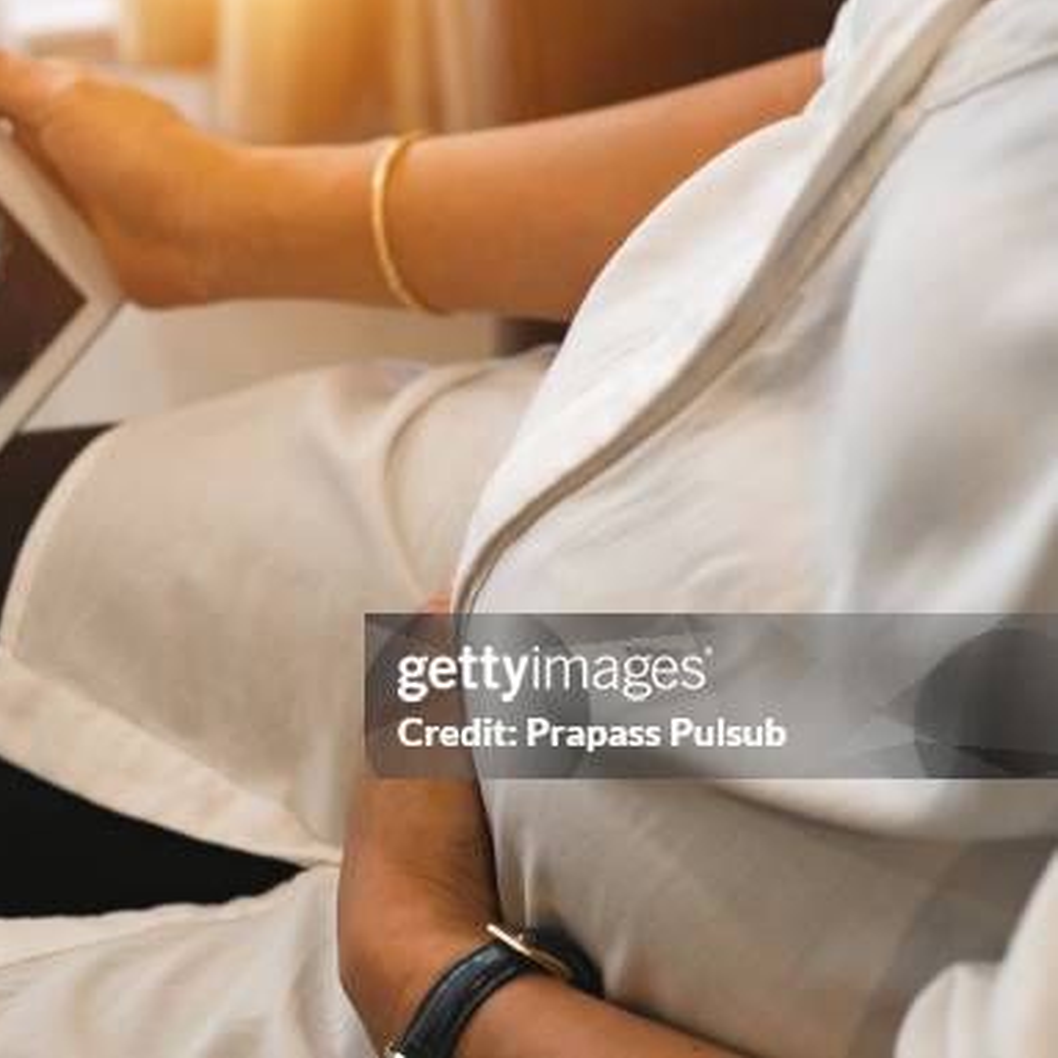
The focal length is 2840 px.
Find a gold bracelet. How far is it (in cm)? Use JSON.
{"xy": [382, 222], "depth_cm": 109.8}
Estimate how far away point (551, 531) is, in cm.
85.2
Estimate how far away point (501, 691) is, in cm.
85.9
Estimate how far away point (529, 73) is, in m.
1.123
